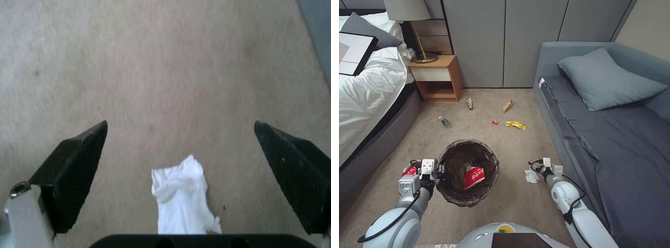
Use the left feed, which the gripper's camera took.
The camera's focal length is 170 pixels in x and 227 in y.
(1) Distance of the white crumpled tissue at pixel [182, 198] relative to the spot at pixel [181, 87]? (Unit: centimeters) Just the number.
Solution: 14.5
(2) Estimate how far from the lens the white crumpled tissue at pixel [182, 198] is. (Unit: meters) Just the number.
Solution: 0.254
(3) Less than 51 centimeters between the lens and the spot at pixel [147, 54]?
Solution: Yes.
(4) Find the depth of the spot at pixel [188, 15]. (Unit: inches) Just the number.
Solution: 14.5
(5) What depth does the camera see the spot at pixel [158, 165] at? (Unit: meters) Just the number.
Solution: 0.278
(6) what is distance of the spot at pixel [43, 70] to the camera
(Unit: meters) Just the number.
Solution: 0.389
